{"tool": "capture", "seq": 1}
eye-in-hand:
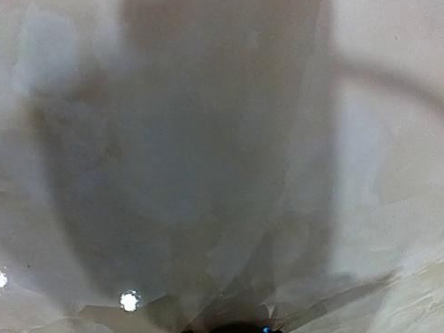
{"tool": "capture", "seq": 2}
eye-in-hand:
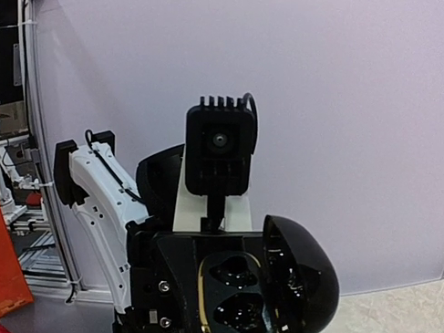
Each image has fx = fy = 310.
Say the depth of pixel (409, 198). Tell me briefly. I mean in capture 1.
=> The z-distance from the camera to pixel (409, 198) is 2.8 inches.
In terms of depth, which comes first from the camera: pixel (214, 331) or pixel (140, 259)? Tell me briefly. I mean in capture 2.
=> Of pixel (214, 331) and pixel (140, 259), nearest the camera position is pixel (214, 331).
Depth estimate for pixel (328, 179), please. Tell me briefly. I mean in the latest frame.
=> The depth of pixel (328, 179) is 24.5 inches.
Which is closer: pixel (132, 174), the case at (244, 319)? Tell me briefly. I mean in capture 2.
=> For pixel (132, 174) versus the case at (244, 319), closer to the camera is the case at (244, 319).
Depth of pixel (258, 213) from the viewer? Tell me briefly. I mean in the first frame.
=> Relative to the camera, pixel (258, 213) sits at a depth of 2.7 inches.
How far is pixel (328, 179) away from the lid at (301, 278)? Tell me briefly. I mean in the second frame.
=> The segment joining pixel (328, 179) and the lid at (301, 278) has a length of 22.8 inches.
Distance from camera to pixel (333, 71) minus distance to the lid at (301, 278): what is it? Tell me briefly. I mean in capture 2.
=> The front-to-back separation from the lid at (301, 278) back to pixel (333, 71) is 18.9 inches.
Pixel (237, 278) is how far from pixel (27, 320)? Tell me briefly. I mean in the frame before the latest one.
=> The straight-line distance between pixel (27, 320) and pixel (237, 278) is 2.8 inches.
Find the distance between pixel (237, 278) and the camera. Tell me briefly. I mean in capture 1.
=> Pixel (237, 278) appears at a camera distance of 3.1 inches.
